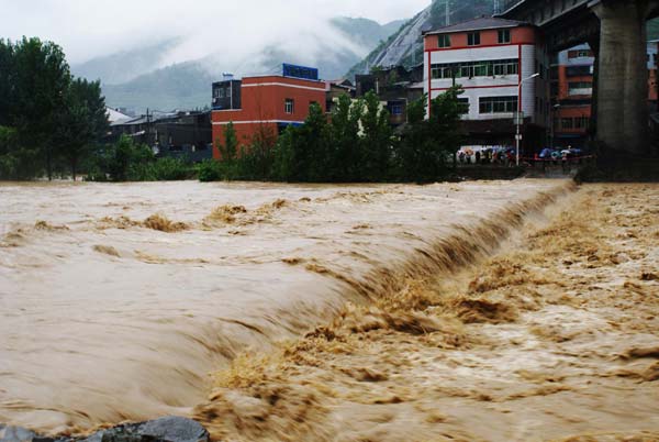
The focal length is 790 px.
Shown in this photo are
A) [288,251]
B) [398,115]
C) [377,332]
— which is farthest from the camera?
[398,115]

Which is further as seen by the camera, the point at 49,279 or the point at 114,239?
the point at 114,239

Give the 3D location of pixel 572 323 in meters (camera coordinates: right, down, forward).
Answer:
(2.07, 0.87, 6.68)

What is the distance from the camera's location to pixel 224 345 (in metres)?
5.29

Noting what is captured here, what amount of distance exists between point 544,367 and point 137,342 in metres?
2.67

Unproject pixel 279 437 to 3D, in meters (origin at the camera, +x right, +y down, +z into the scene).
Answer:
(-0.25, 1.06, 3.85)

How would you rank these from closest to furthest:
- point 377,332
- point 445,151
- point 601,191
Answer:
point 377,332
point 601,191
point 445,151

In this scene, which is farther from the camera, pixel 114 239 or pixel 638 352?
pixel 114 239

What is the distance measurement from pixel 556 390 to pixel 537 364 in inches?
27.6

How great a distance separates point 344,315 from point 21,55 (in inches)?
2106

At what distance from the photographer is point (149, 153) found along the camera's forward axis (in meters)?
66.6

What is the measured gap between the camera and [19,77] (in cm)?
5706

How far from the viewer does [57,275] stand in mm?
7656

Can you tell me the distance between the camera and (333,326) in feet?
20.9

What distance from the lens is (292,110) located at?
70.1m

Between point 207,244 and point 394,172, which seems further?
point 394,172

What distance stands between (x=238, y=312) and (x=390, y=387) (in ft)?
5.43

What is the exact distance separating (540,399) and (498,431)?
64 cm

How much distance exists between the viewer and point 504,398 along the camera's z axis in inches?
177

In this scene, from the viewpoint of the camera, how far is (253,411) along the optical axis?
4.01m

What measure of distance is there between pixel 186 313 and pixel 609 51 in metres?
41.1

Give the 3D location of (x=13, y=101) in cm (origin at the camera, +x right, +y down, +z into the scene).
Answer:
(-2312, -872, 5753)

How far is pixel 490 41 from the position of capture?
198ft
